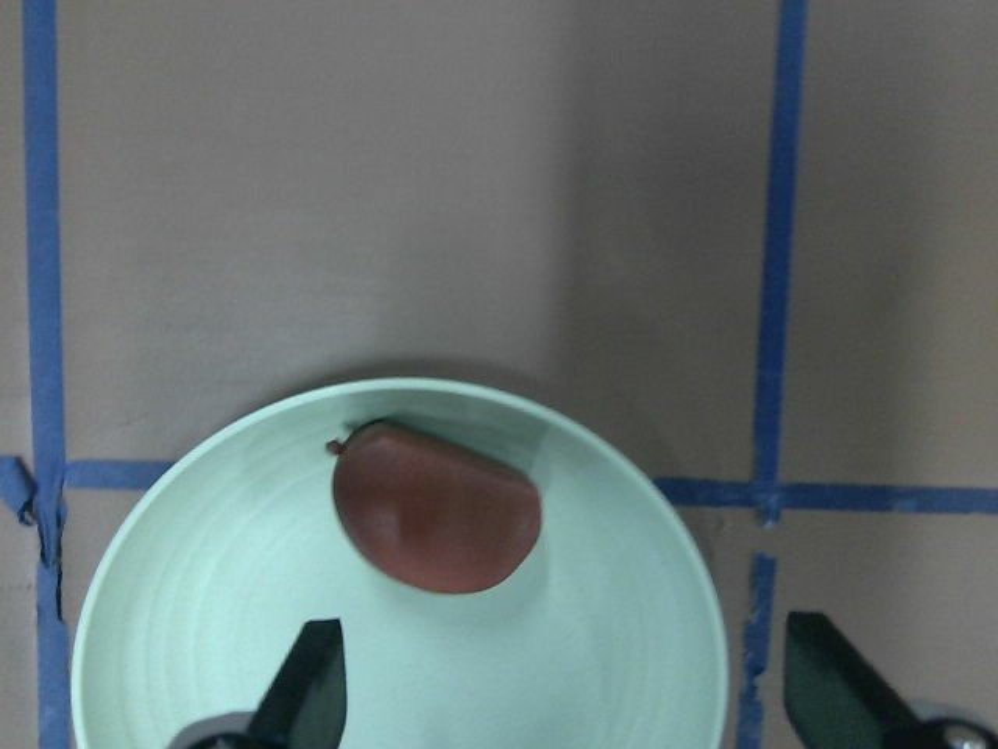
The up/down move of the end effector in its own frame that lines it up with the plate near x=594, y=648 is 4.4 centimeters down.
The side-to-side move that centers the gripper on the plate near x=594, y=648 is 1.8 centimeters to the right.
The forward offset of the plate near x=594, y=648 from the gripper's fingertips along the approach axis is 8.2 centimeters.
